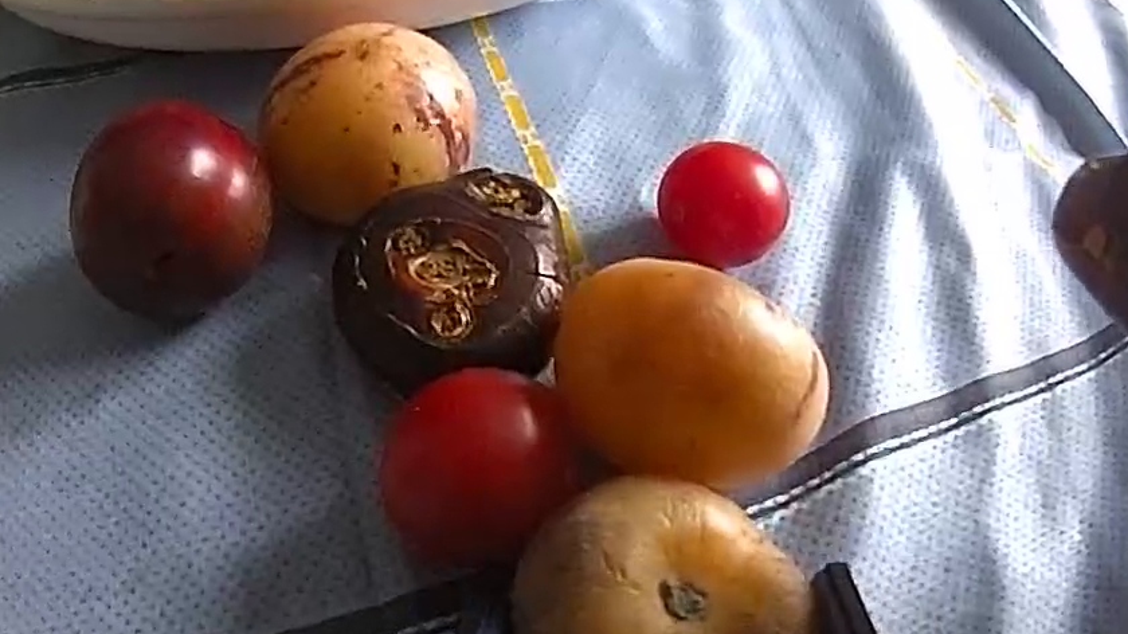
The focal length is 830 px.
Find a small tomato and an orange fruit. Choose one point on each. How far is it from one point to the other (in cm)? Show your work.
Small tomato: pixel (725, 202), depth ≈ 16.3 cm
Orange fruit: pixel (692, 374), depth ≈ 11.6 cm
Gap across the image ≈ 3.6 cm
Depth gap = 16.3 − 11.6 = 4.7 cm
Straight-line distance = √(gap across the image² + depth gap²) = √(3.6² + 4.7²) = 5.9 cm
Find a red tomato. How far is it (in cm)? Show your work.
Pixel: (477, 461)
Edge pixels: (388, 521), (566, 414)
Size in the image = √((566 − 388)² + (521 − 414)²) = 208 px
Physical size ≈ 3.1 cm
Depth = focal length × physical size ÷ size in the image = 830 × 3.1 ÷ 208 = 12.4 cm
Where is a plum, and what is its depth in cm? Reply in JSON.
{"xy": [171, 208], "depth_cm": 11.9}
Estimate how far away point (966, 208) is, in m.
0.205
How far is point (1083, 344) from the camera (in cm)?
18.8
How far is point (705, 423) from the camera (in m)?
0.118
